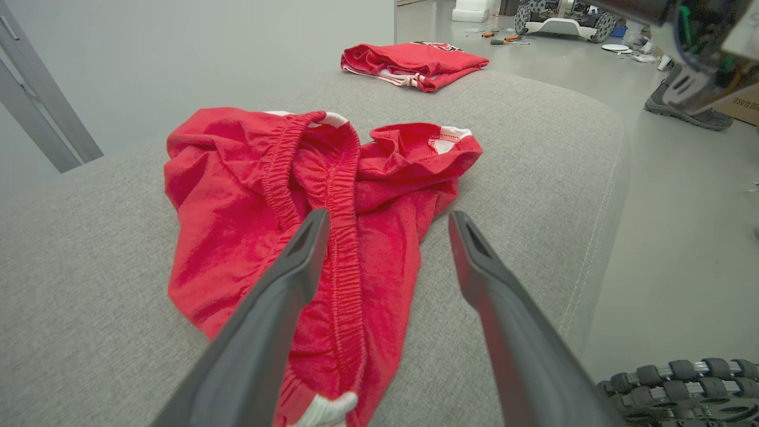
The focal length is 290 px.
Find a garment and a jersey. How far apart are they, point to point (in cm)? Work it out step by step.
Garment: pixel (249, 196), depth: about 17.5 cm
Jersey: pixel (415, 61), depth: about 43.3 cm
Difference in the image plane: about 24.6 cm
Depth difference = 43.3 - 17.5 = 25.8 cm
Straight-line distance = sqrt(difference in the image plane^2 + depth difference^2) = sqrt(24.6^2 + 25.8^2) = 35.6 cm
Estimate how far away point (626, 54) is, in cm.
188.3
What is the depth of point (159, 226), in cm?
21.1
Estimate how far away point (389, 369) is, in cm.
14.7
